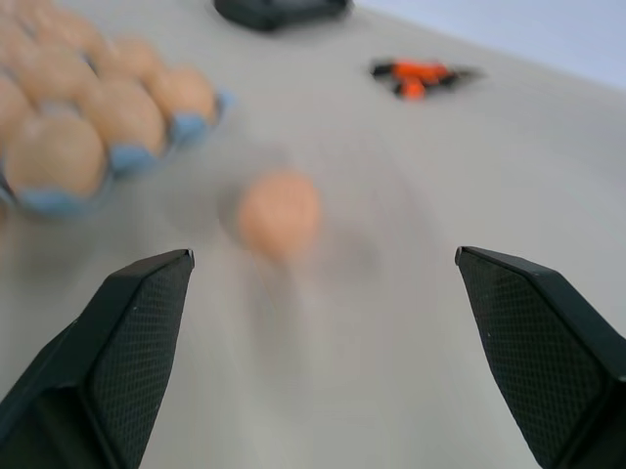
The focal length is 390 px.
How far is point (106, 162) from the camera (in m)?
0.201
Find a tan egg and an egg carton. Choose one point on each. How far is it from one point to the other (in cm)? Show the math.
Tan egg: at (120, 107), depth ≈ 20.0 cm
Egg carton: at (129, 160), depth ≈ 20.3 cm
Offset in the image plane ≈ 2.7 cm
Depth offset = 20.3 - 20.0 = 0.3 cm
Distance = sqrt(offset in the image plane^2 + depth offset^2) = sqrt(2.7^2 + 0.3^2) = 2.7 cm
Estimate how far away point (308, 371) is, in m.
0.154
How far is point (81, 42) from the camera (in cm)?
25.4
